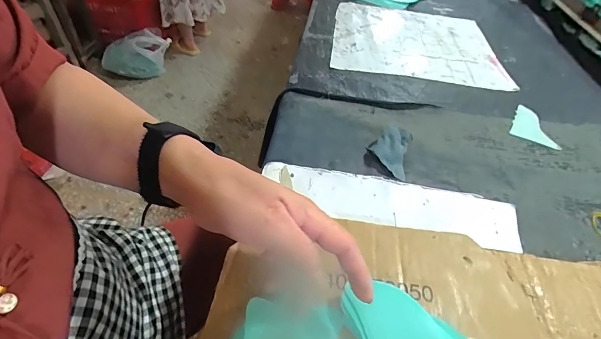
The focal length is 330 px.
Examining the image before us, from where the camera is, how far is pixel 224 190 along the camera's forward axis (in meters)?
0.22

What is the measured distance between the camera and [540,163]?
449 mm

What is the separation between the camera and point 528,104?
54.2 cm

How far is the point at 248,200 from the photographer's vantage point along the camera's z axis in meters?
0.21

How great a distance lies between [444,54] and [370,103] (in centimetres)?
25.5

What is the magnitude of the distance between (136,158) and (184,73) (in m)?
1.69

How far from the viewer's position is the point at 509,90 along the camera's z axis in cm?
57.4

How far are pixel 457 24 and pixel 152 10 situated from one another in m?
1.61

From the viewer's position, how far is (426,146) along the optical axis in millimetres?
453

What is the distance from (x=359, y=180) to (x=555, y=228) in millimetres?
226

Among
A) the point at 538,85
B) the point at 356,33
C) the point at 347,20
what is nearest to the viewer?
the point at 538,85

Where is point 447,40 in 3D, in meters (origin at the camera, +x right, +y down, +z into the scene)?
(0.306, -0.268, 0.684)

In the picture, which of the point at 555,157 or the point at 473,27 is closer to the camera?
the point at 555,157

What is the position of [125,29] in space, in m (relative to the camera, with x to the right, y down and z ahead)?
(-0.927, -0.744, 1.746)

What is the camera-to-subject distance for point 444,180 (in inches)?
16.31

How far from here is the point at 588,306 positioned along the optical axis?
30.4cm

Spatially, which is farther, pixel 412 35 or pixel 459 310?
pixel 412 35

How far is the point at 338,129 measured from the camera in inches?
18.31

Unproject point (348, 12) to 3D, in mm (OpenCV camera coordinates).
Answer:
(112, -366, 770)

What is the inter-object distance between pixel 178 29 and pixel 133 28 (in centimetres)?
24.2

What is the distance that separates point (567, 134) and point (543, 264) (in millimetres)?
269

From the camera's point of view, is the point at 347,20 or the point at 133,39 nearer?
the point at 347,20

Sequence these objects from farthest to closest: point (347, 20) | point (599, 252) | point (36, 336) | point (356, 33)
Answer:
point (347, 20) > point (356, 33) > point (599, 252) > point (36, 336)
